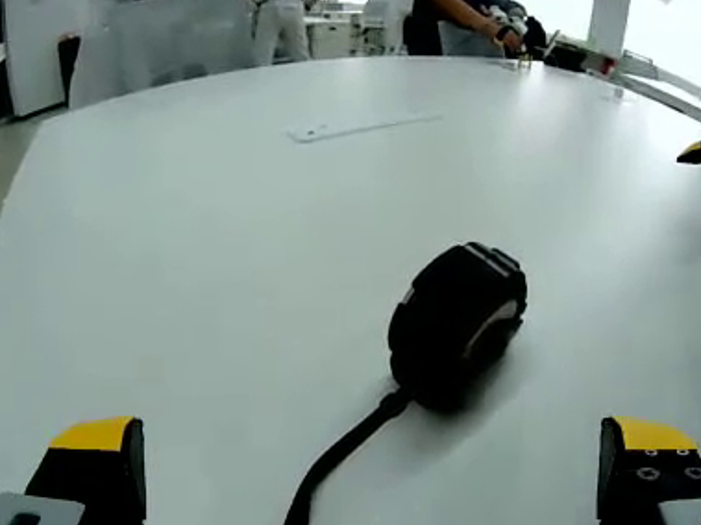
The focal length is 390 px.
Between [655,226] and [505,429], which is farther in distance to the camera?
[655,226]

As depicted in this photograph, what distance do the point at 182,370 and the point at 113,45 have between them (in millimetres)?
1054

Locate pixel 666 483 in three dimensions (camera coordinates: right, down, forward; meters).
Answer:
(0.070, 0.052, 0.056)

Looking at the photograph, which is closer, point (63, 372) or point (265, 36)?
point (63, 372)

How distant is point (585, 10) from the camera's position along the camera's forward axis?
397.2 centimetres

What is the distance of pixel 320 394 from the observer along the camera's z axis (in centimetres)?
23.7

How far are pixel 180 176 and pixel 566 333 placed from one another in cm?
46.9

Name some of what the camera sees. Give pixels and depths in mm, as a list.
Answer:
- tape measure [457,320]: 186 mm

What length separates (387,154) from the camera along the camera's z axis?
53.4cm

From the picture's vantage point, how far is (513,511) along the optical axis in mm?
173

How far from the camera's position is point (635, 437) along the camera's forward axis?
0.079 metres

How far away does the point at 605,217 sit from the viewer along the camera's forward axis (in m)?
0.423

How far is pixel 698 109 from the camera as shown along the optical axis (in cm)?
195.6

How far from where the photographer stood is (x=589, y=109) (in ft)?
2.996

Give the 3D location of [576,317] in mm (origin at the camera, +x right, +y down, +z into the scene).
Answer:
(188, 48, 288)

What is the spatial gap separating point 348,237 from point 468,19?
1.374 meters

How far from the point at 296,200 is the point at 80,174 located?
0.369 meters
